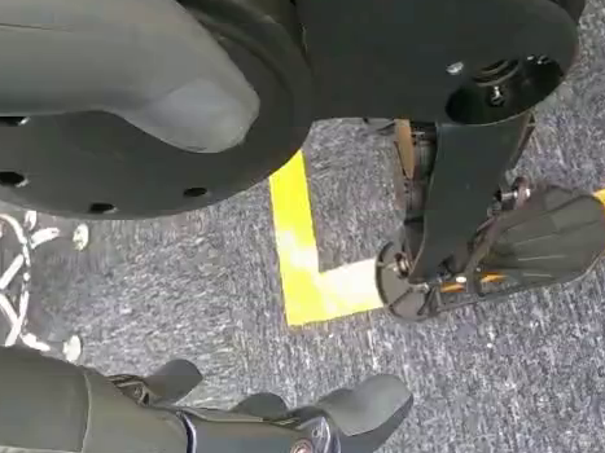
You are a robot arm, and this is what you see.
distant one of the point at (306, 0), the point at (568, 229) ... The point at (568, 229)
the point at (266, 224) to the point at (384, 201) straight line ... 17.7 cm
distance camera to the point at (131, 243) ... 94.7 cm
